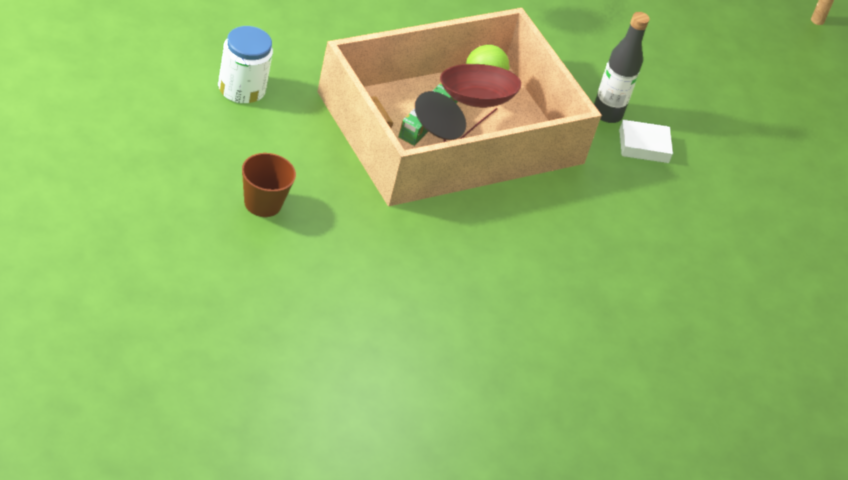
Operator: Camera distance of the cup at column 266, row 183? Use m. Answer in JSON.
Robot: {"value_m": 3.3}
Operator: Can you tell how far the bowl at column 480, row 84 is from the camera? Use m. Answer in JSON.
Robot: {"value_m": 3.5}
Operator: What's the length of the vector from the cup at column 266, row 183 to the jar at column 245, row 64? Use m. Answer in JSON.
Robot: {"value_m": 0.2}
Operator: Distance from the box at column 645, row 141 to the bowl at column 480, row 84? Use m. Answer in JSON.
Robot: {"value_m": 0.3}
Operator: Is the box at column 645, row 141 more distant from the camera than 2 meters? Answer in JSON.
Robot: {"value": true}
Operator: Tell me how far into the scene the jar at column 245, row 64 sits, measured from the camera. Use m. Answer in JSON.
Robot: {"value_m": 3.4}
